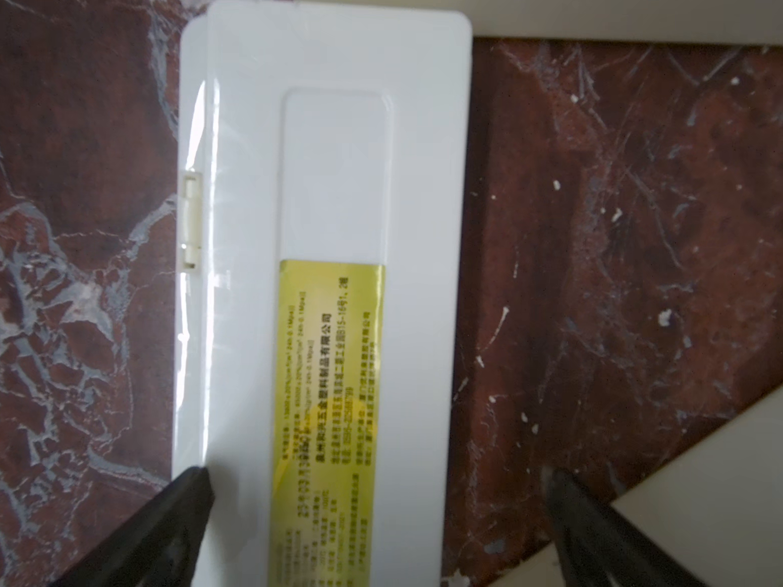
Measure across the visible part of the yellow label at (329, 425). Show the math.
Real span ≈ 2.9 cm
Edges: (274, 423), (376, 427)
Span in the image = √((376 - 274)² + (427 - 423)²) = 102 px
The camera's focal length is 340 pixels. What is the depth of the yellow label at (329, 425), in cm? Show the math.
Depth = focal length × real span / span in the image = 340 × 2.9 / 102 = 9.7 cm
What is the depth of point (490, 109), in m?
0.127
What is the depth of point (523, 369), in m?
0.132
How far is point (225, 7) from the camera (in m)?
0.092
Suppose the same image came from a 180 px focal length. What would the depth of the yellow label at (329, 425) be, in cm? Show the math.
Depth = focal length × real span / span in the image = 180 × 2.9 / 102 = 5.1 cm
